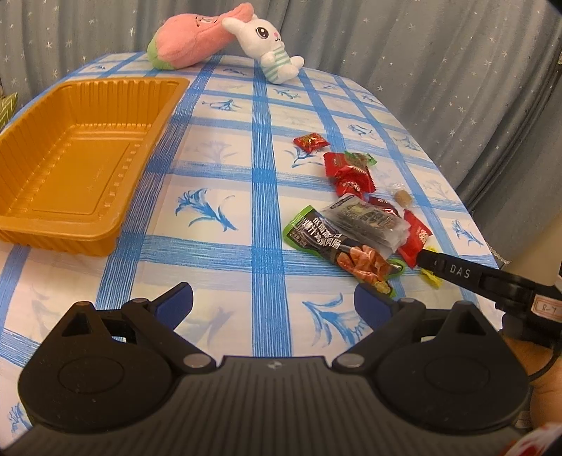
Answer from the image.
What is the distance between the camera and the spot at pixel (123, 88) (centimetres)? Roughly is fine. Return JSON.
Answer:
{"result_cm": 28}
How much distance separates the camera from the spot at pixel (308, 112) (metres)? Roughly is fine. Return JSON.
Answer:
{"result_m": 0.44}
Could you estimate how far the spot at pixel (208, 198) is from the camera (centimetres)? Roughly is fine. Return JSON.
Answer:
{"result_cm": 25}
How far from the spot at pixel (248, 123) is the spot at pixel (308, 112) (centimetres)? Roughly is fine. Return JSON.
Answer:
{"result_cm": 13}
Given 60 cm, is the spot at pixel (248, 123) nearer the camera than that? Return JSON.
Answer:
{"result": true}
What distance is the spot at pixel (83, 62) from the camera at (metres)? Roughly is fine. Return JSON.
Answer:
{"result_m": 0.59}
